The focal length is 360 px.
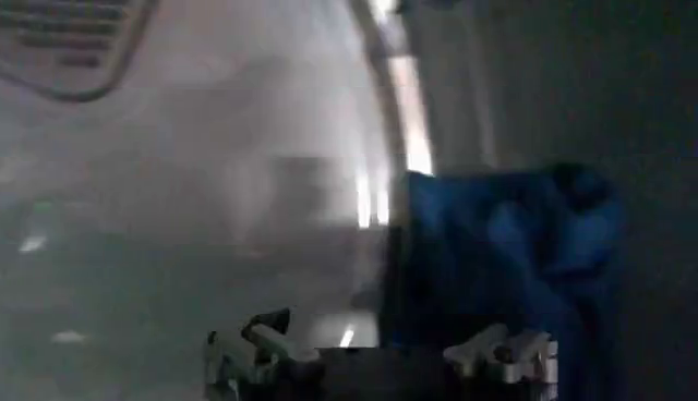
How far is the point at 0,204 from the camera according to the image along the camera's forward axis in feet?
0.469

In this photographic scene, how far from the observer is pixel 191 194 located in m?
0.161

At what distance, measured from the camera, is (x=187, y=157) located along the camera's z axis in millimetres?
160

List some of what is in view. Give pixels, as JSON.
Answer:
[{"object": "crumpled blue cloth", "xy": [491, 245]}]

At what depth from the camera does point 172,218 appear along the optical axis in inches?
6.28

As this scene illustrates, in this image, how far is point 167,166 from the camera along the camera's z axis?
15.8cm

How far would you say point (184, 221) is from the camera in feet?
0.527
